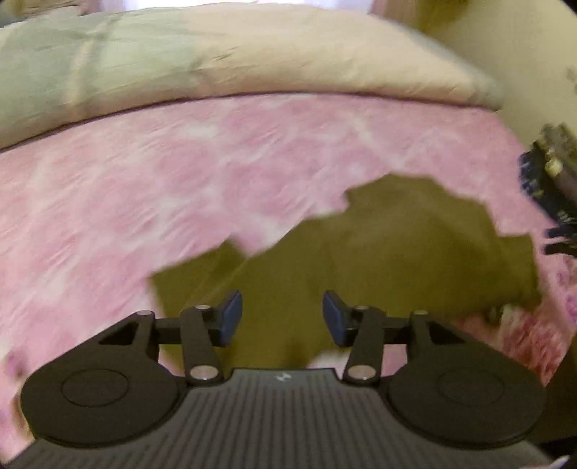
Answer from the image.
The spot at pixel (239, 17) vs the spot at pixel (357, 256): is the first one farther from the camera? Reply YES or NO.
YES
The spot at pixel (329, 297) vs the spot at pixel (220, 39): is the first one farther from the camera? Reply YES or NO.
NO
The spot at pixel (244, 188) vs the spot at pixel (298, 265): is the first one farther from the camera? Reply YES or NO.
YES
